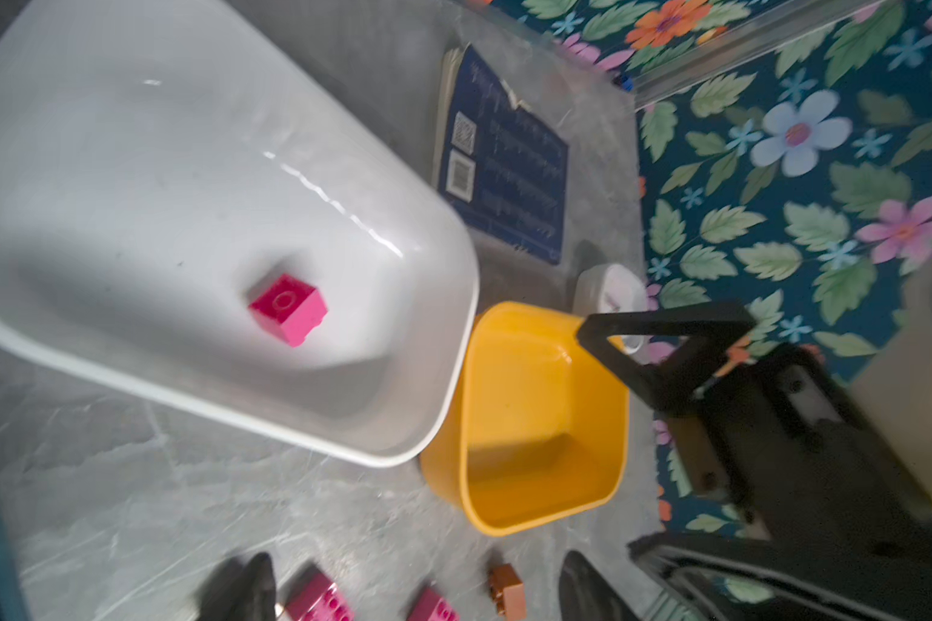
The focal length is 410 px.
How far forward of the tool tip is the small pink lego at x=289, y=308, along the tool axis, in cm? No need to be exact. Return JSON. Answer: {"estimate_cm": 16}
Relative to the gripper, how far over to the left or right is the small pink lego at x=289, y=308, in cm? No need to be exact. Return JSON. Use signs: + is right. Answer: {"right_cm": -8}
